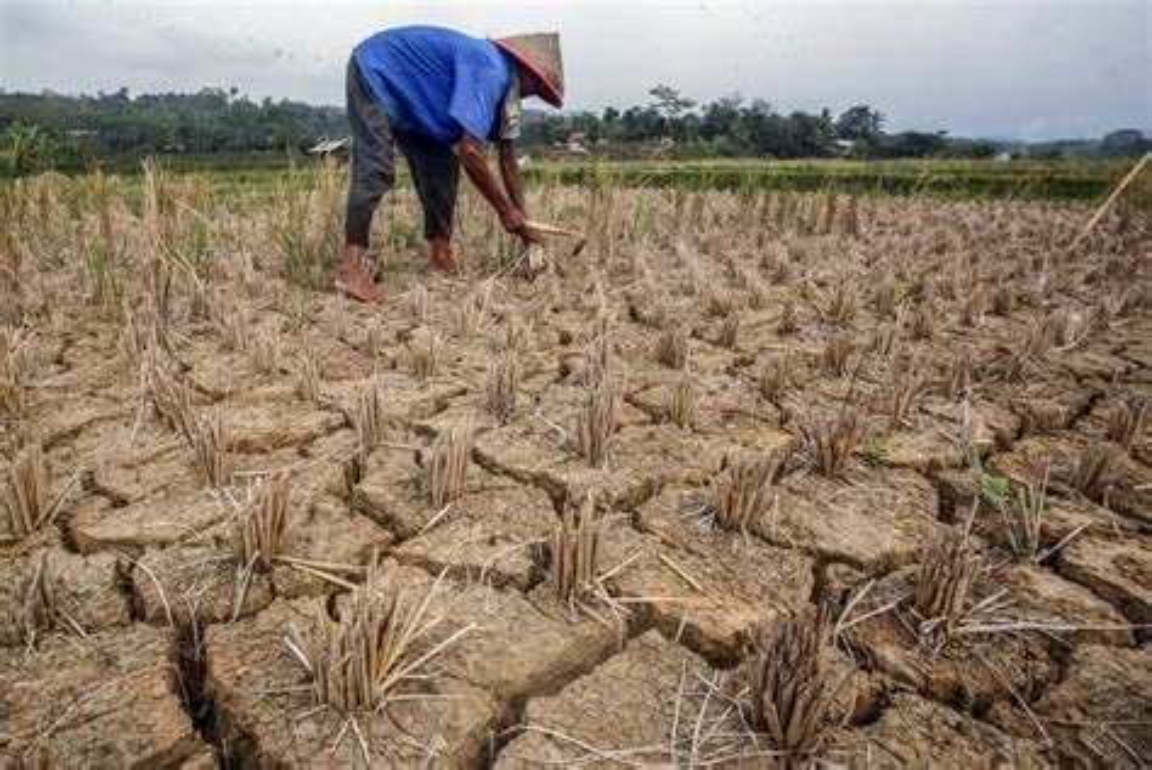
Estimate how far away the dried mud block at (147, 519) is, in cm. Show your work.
Opposite edges: (73, 544), (224, 502)
Actual size: about 32.2 cm
Size in pixels = sqrt((224 - 73)^2 + (544 - 502)^2) = 157 px
Focal length: about 680 px
Depth = focal length * actual size / size in pixels = 680 * 32.2 / 157 = 139.5 cm
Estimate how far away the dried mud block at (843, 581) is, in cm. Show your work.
Opposite edges: (817, 579), (870, 579)
Actual size: about 10.3 cm
Size in pixels = 870 - 817 = 53 px
Depth = focal length * actual size / size in pixels = 680 * 10.3 / 53 = 132.2 cm
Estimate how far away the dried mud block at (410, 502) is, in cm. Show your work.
Opposite edges: (354, 487), (486, 486)
Actual size: about 30.4 cm
Size in pixels = sqrt((486 - 354)^2 + (487 - 486)^2) = 132 px
Depth = focal length * actual size / size in pixels = 680 * 30.4 / 132 = 156.6 cm
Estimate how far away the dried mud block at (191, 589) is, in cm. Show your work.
Opposite edges: (129, 585), (271, 585)
Actual size: about 25.0 cm
Size in pixels = 271 - 129 = 142 px
Depth = focal length * actual size / size in pixels = 680 * 25.0 / 142 = 119.7 cm
